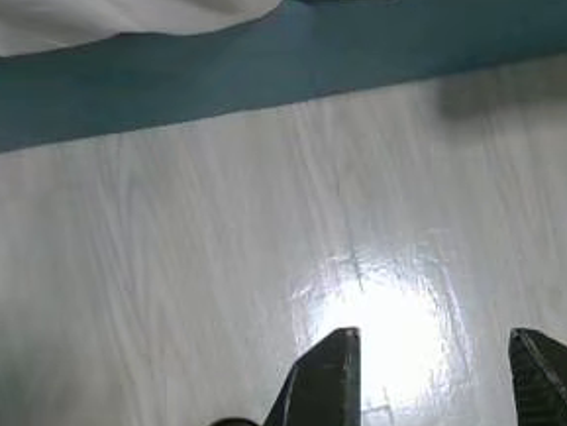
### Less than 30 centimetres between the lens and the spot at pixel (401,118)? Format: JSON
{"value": false}

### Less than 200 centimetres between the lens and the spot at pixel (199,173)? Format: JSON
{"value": true}

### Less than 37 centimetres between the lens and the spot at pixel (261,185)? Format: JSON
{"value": false}

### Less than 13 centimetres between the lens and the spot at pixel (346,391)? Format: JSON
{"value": true}

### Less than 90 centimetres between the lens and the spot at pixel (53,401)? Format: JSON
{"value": true}

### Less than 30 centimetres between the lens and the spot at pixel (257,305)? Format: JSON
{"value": false}

